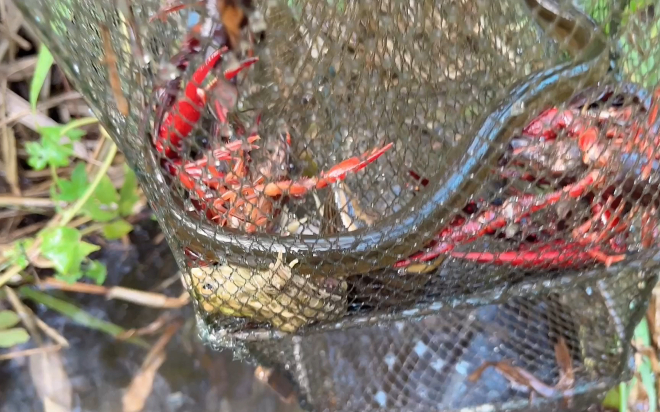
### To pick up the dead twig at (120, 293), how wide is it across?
7 millimeters

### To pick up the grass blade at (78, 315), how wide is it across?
8 millimeters

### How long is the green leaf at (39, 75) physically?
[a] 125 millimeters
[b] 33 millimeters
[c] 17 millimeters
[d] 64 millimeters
b

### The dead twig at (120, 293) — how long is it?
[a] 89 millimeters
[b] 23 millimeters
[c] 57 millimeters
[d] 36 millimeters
a

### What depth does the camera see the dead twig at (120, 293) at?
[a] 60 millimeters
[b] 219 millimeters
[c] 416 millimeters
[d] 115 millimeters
c

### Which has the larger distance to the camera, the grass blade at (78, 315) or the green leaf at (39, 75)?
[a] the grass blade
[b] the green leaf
a

